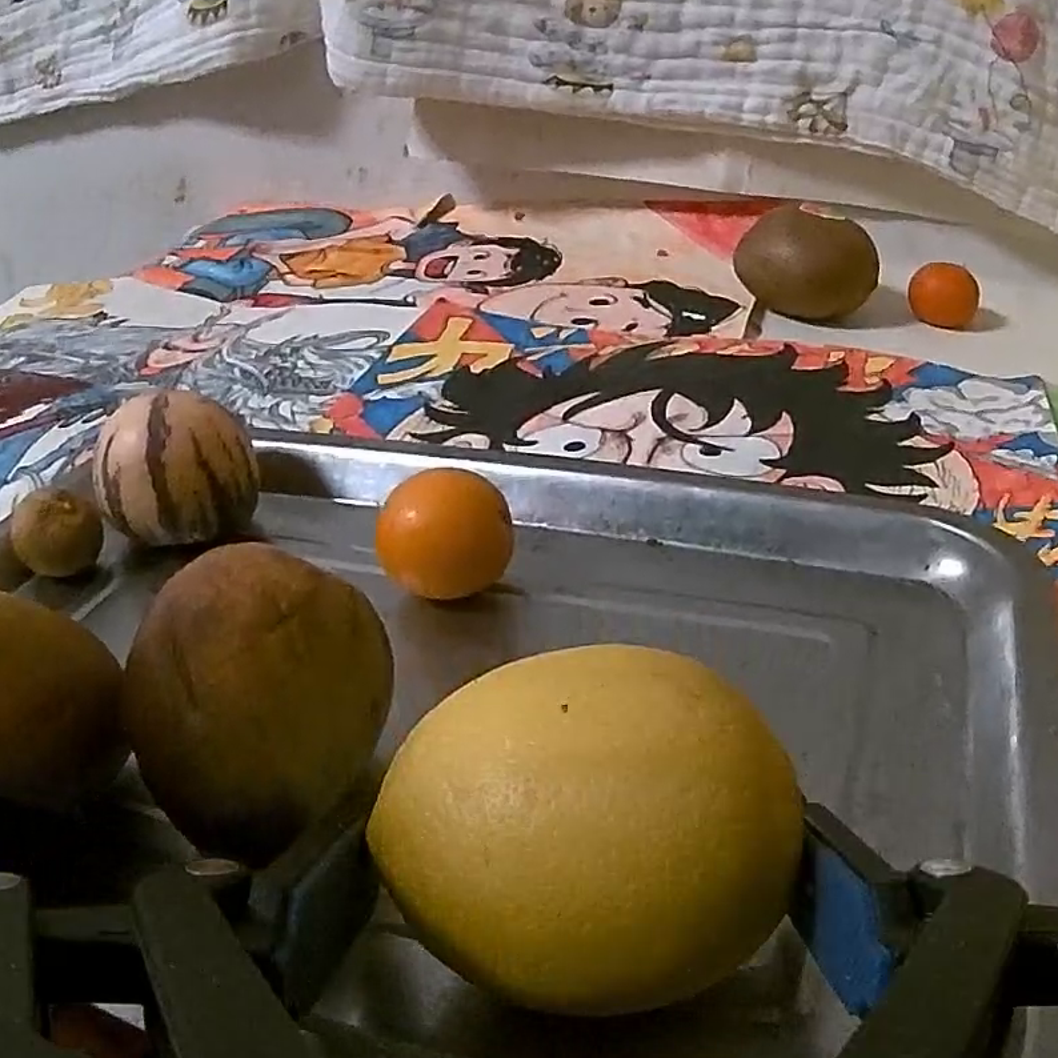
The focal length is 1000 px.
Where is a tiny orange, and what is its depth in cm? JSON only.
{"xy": [445, 534], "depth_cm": 24.3}
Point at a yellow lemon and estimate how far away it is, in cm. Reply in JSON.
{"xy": [585, 829], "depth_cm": 11.0}
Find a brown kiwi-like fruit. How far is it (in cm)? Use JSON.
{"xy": [808, 264], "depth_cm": 41.6}
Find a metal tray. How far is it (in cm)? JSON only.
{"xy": [897, 642], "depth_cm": 23.5}
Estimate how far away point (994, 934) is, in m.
0.081
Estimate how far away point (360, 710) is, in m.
0.175
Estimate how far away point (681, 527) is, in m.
0.277
